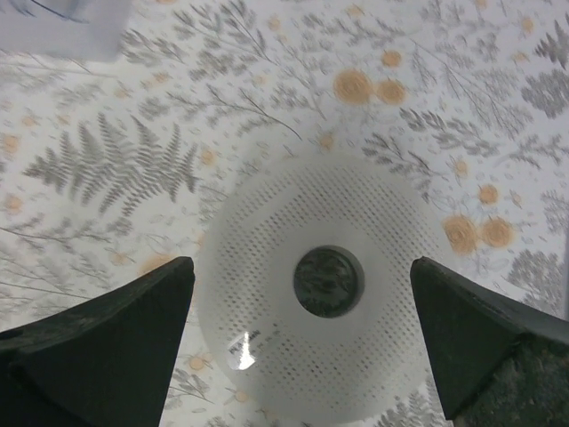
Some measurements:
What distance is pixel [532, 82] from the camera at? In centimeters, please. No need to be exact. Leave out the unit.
40
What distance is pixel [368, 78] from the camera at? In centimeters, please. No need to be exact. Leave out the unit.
40
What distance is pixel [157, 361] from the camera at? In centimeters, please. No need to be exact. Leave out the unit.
11
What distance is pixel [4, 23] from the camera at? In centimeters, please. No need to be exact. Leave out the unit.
40
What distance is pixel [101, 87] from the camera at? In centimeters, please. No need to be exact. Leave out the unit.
39
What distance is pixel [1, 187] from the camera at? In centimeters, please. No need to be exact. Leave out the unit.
36
